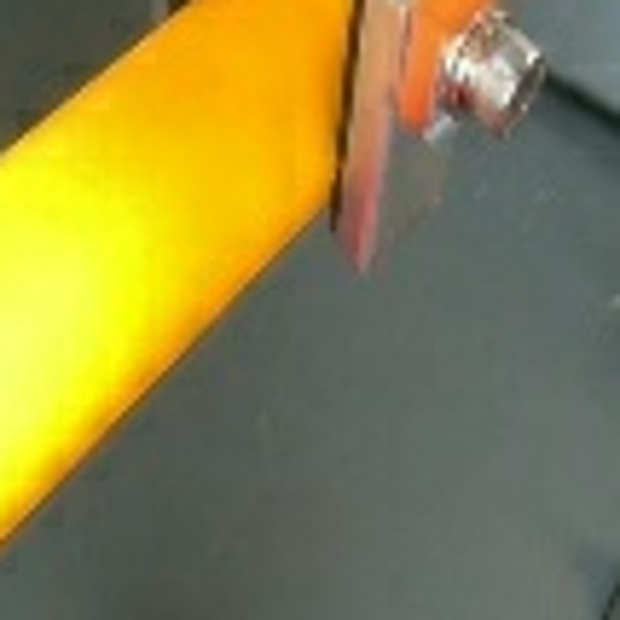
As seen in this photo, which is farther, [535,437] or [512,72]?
[535,437]

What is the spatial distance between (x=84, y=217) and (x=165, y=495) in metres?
0.181

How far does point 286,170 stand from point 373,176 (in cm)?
1.4

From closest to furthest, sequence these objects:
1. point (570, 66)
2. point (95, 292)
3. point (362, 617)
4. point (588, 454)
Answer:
1. point (95, 292)
2. point (362, 617)
3. point (588, 454)
4. point (570, 66)

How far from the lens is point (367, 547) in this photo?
29.7 cm

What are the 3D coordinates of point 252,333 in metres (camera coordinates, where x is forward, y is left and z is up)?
(0.328, 0.021, -0.006)

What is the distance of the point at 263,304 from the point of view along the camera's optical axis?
1.095 ft

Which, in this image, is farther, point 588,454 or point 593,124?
point 593,124

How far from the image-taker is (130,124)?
0.133 metres

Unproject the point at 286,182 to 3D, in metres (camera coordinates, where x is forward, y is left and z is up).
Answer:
(0.144, 0.004, 0.015)

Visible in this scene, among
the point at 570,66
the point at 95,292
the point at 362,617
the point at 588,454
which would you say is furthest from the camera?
the point at 570,66

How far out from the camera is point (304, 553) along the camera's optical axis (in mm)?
293

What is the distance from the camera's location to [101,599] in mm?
279

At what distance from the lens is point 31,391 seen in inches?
4.57

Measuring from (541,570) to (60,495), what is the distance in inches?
6.18

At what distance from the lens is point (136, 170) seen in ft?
0.425

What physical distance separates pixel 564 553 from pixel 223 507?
112mm

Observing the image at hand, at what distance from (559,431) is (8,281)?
0.803 ft

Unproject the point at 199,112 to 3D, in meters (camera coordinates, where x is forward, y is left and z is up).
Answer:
(0.137, 0.017, 0.022)

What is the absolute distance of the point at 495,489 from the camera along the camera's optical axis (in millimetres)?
311

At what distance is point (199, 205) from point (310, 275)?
20.9 centimetres

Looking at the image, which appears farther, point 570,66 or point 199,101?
point 570,66

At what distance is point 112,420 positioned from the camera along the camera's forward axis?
13.0cm
